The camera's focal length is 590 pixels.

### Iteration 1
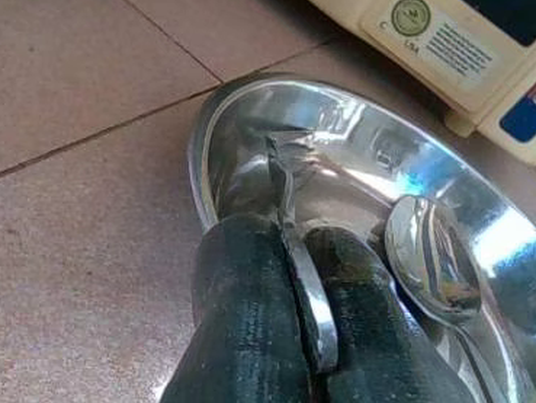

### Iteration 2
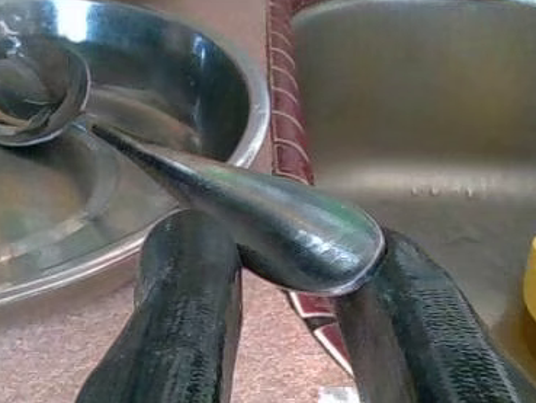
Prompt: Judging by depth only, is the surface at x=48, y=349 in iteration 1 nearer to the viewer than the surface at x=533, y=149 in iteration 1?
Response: yes


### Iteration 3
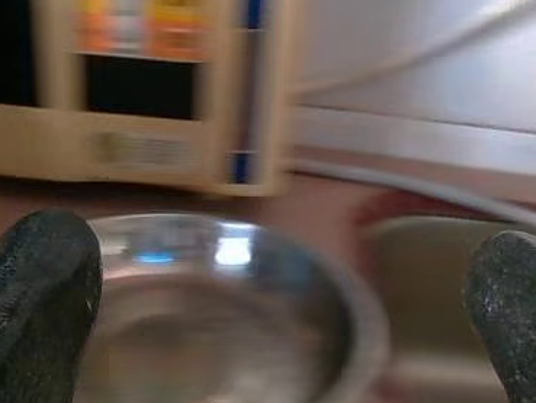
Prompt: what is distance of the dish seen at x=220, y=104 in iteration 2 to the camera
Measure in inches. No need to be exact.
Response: 7 inches

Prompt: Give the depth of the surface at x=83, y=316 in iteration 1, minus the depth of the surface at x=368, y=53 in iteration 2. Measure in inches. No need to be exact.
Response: -9 inches

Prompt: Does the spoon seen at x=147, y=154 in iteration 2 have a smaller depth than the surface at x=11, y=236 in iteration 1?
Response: yes

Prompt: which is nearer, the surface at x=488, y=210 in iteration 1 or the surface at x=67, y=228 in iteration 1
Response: the surface at x=67, y=228 in iteration 1

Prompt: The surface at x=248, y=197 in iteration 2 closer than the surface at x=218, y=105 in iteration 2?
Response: yes

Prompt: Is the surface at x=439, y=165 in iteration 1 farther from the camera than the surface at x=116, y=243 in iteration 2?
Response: yes

